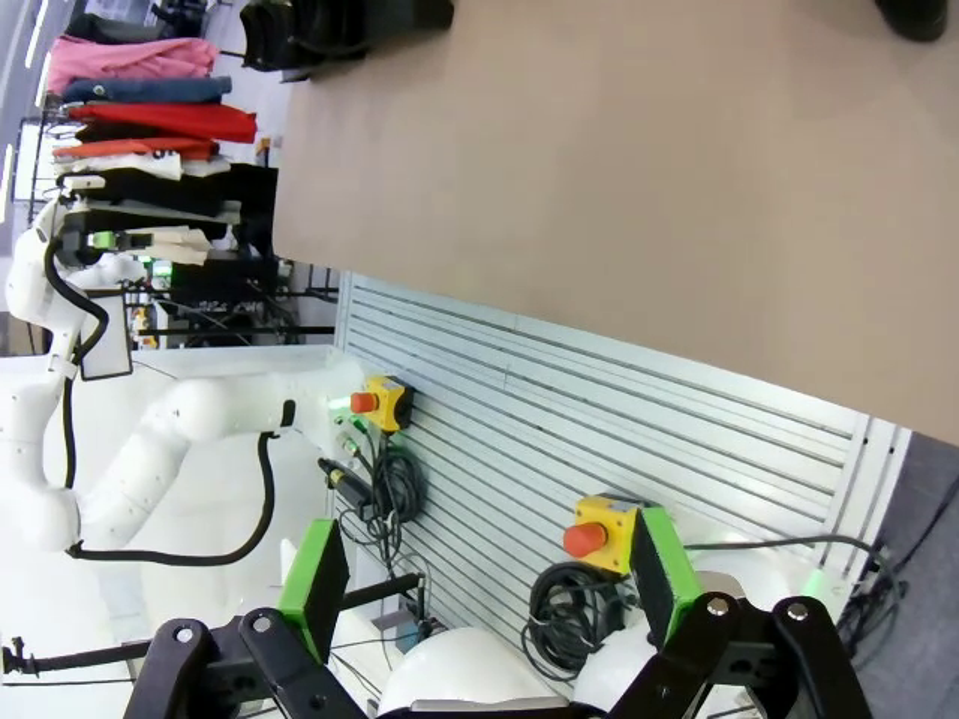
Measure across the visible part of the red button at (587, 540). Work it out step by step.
True size: about 4.8 cm
Edge pixels: (564, 540), (606, 540)
Size in pixels = 606 - 564 = 42 px
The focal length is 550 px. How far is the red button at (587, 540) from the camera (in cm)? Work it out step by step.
Depth = focal length * true size / size in pixels = 550 * 4.8 / 42 = 62.9 cm
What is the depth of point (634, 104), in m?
0.456
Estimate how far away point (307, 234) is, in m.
0.947
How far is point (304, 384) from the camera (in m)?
0.987
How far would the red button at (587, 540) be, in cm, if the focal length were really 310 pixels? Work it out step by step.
Depth = focal length * true size / size in pixels = 310 * 4.8 / 42 = 35.4 cm
